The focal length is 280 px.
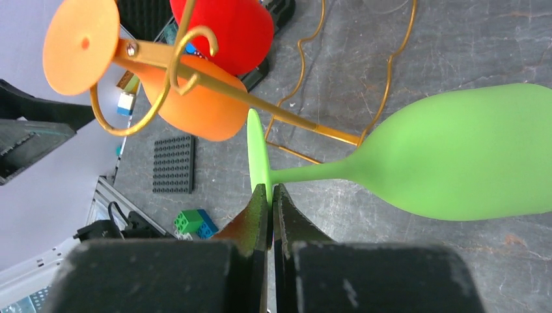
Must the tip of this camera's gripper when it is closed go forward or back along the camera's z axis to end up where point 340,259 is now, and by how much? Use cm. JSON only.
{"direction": "back", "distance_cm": 11.7}

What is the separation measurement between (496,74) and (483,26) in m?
0.066

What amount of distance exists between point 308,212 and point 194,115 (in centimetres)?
26.4

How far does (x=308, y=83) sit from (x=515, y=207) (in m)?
0.376

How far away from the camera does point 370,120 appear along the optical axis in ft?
1.376

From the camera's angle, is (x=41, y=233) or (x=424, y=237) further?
(x=41, y=233)

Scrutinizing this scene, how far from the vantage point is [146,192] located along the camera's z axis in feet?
2.335

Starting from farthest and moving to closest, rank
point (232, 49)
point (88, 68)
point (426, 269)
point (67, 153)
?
point (67, 153) > point (232, 49) > point (88, 68) > point (426, 269)

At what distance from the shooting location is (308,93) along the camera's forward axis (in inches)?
18.91

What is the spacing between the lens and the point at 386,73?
412 mm

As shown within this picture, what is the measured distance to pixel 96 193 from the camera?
2.788 ft

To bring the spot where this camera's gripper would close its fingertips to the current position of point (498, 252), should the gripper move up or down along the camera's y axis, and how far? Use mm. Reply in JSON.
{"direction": "down", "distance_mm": 93}

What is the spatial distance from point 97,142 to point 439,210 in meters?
0.899

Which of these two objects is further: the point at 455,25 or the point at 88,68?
the point at 455,25

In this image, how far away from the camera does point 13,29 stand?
0.608m

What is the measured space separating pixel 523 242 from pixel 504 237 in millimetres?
16

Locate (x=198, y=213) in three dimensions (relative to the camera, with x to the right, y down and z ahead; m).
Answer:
(-0.153, 0.113, 0.568)

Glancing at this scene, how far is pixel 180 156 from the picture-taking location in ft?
2.048

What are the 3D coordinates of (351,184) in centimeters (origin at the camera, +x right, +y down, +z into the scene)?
(11.6, 4.0, 42.6)

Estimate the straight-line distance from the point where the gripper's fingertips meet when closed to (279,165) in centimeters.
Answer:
35.1

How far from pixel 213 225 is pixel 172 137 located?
0.742 feet

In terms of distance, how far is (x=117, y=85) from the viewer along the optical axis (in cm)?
80.9

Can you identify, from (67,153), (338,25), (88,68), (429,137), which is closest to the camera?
(429,137)

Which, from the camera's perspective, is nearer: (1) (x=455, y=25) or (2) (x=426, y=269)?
(2) (x=426, y=269)

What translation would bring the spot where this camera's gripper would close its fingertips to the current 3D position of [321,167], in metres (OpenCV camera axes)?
(0.027, -0.011, 0.003)

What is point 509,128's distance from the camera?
0.452ft

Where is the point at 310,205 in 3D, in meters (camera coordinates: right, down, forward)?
(0.059, 0.077, 0.459)
